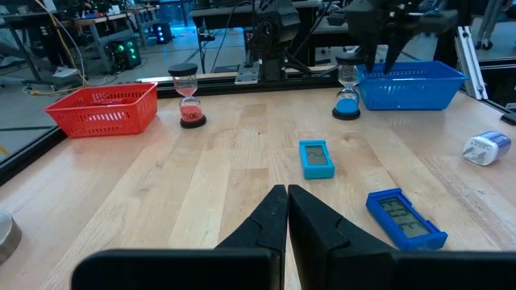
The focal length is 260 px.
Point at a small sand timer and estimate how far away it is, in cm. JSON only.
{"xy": [183, 71], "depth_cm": 40.3}
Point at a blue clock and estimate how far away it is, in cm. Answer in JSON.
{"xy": [316, 161], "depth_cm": 31.4}
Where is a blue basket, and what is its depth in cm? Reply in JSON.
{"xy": [420, 84], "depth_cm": 40.5}
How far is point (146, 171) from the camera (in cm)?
34.5
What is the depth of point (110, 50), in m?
3.66
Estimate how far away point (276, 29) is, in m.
0.51
